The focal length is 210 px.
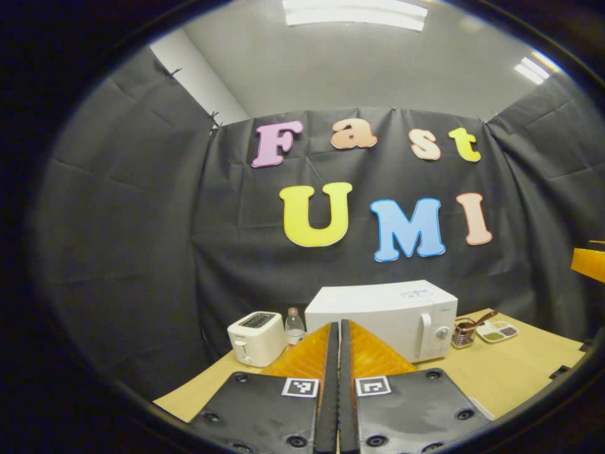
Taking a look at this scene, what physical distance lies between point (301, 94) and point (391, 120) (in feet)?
5.698

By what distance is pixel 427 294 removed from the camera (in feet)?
1.615

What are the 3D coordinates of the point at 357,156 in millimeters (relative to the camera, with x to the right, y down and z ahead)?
(284, -434, 997)

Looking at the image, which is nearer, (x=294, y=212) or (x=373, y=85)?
(x=294, y=212)

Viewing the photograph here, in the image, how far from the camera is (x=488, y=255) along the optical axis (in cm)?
70.9

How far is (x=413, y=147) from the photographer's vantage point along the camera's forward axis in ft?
3.117

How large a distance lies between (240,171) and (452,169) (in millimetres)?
1231

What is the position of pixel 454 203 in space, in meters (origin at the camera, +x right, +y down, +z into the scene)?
(0.790, -0.150, 0.833)

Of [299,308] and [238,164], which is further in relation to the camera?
[238,164]

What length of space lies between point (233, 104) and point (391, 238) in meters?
2.865

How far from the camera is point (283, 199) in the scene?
0.993 meters

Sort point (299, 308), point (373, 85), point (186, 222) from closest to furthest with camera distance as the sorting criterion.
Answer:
point (299, 308) < point (186, 222) < point (373, 85)

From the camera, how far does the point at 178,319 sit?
0.727m

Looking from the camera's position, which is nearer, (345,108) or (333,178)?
(333,178)

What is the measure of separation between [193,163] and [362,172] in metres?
0.975

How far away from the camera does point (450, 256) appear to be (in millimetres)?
779

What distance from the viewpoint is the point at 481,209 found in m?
0.791

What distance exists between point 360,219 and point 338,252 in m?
0.204

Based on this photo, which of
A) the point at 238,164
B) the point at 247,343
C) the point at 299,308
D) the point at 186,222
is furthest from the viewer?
the point at 238,164

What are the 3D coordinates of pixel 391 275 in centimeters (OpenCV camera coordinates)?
(40.1, 25.3, 83.1)

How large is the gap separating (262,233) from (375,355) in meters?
0.907

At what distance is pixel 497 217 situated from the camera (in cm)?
74.6

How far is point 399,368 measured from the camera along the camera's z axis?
6.7 cm
